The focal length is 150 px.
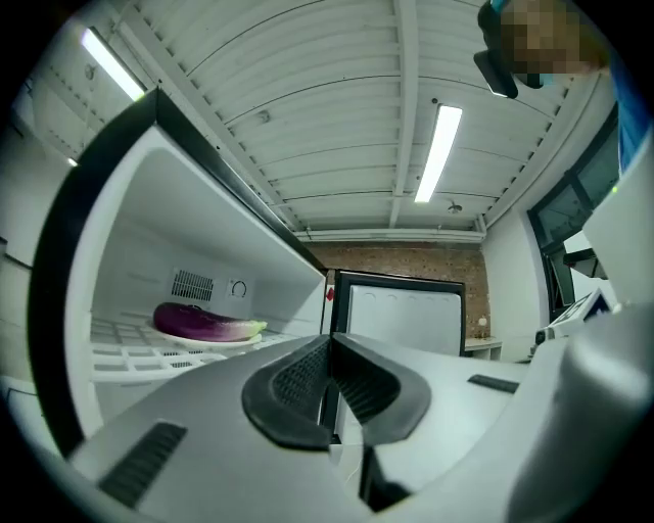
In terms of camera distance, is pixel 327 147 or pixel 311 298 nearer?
pixel 311 298

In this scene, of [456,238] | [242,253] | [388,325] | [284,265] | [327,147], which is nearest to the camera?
[242,253]

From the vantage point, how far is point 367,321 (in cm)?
34.5

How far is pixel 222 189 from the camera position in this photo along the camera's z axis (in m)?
0.103

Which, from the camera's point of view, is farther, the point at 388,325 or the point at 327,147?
the point at 327,147

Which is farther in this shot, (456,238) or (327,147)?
(456,238)

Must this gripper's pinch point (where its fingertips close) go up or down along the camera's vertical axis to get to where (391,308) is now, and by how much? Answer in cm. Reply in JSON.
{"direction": "down", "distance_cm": 6.4}

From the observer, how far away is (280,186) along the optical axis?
230.5 cm

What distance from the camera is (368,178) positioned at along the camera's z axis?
1.958 metres

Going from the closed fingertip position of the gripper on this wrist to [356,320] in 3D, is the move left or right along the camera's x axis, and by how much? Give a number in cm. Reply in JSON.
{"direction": "right", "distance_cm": 5.6}

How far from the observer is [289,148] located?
1.639 m

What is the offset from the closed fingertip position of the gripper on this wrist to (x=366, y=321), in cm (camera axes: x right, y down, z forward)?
(8.1, 8.6, 23.4)

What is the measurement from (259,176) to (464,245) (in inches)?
152.74

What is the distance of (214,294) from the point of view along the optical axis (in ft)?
0.956

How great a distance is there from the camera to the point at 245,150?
5.425ft

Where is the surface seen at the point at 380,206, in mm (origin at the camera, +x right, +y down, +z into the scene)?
(890, -930, 2494)

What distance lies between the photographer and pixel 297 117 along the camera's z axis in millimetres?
1260

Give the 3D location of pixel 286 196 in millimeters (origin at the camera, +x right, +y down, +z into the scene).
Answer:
(-721, -1127, 2542)

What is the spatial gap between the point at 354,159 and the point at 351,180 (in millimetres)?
346

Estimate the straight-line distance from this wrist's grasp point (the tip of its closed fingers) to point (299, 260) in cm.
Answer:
16.2

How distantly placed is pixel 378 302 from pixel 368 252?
8.823ft

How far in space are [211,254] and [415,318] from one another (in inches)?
18.87

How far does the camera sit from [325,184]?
219.1cm

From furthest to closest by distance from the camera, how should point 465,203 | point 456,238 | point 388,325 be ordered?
point 456,238 > point 465,203 > point 388,325

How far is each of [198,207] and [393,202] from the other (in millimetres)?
2407

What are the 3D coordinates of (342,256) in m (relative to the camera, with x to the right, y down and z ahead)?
(0.287, -0.089, 3.044)

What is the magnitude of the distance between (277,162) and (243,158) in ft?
1.520
